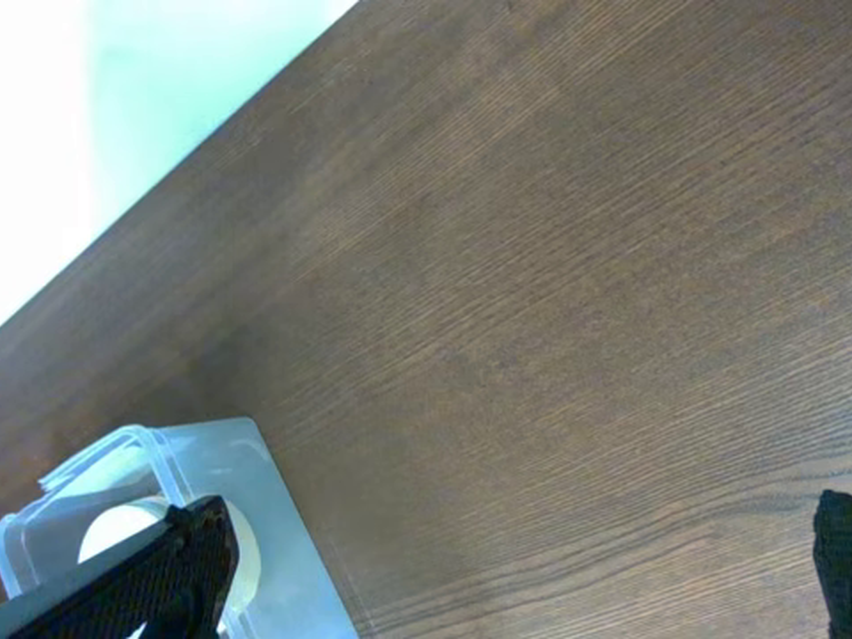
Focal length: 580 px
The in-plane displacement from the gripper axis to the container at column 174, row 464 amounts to 21.3 centimetres to the left and 16.2 centimetres down.
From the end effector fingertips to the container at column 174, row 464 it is 34.3 centimetres.
